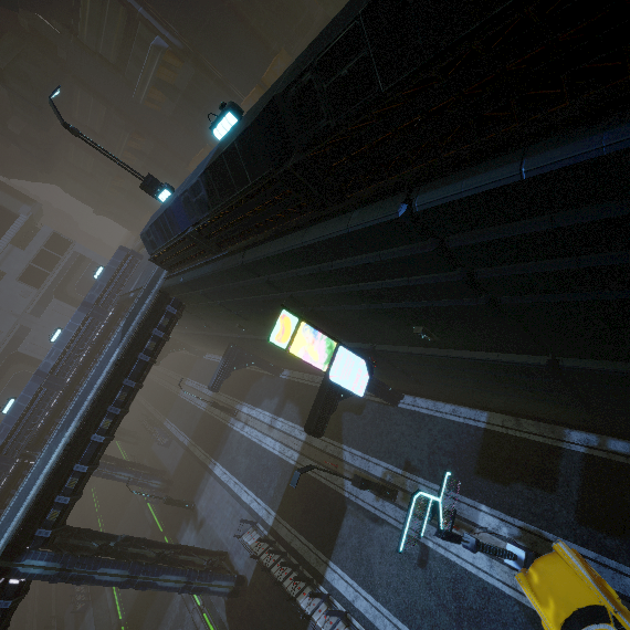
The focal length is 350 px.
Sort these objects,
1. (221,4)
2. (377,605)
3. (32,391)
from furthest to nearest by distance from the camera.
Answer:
1. (32,391)
2. (221,4)
3. (377,605)

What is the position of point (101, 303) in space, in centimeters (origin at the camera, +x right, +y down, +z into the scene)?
(-1748, -99, 2894)

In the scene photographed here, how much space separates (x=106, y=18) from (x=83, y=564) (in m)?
31.0

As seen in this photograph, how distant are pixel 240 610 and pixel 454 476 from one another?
1451 cm

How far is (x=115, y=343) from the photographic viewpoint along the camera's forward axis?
60.7ft

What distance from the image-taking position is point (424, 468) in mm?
15934

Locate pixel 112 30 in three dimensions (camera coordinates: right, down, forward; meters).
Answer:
(-13.52, -19.00, 23.01)

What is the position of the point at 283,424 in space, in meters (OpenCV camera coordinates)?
(-2.20, 7.64, 24.97)

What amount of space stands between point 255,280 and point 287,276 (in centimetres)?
189

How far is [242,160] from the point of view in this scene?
23.8 feet

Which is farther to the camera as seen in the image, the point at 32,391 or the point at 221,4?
the point at 32,391

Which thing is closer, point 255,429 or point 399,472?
point 399,472

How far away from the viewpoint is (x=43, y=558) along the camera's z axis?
50.1 feet

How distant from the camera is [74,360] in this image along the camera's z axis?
91.6 feet

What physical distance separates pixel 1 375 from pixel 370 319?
177 ft

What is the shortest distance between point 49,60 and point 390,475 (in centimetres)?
3871

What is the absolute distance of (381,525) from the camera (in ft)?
53.0

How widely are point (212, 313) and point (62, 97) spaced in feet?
93.2

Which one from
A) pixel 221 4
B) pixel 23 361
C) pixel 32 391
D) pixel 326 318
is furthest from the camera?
pixel 23 361

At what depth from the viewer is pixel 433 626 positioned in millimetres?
12942

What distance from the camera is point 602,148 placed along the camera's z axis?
342 cm

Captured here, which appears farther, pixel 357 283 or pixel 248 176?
pixel 357 283

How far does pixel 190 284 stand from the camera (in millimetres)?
14787
